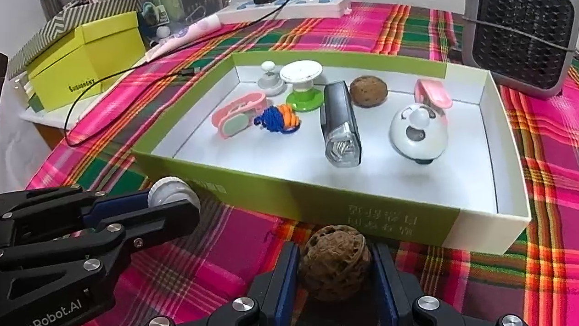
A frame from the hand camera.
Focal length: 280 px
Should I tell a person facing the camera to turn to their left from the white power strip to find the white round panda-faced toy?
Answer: yes
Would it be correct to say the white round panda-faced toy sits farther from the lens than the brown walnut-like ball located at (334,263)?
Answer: yes
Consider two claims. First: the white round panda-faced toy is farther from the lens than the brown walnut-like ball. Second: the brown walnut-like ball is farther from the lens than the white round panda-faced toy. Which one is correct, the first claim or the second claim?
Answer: the first claim
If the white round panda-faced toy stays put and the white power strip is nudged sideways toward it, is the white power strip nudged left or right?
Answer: right
